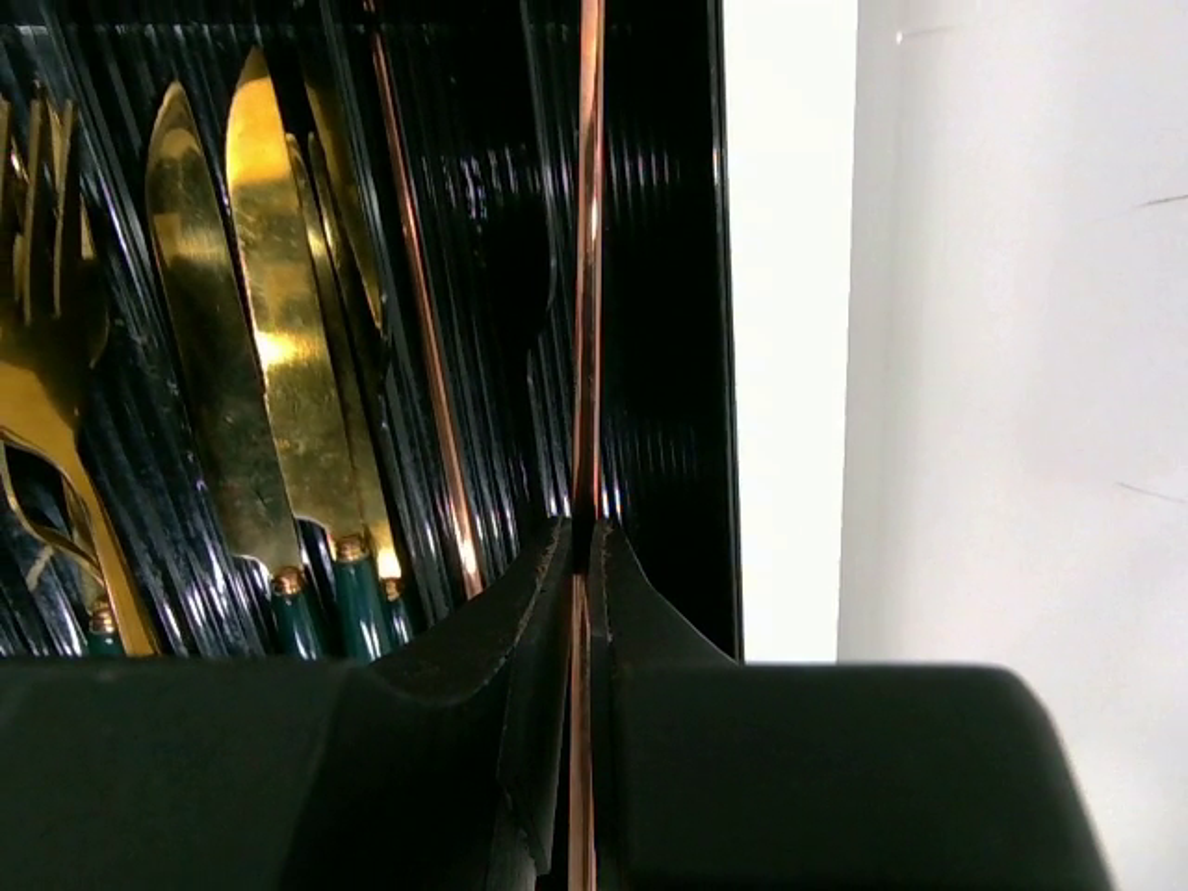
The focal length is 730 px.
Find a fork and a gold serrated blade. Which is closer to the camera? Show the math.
Fork: pixel (51, 323), depth ≈ 13.8 cm
Gold serrated blade: pixel (219, 375), depth ≈ 16.2 cm
Comparison: 13.8 < 16.2
Closer: fork
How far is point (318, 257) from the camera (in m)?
0.17
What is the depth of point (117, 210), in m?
0.14
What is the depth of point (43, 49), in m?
0.13
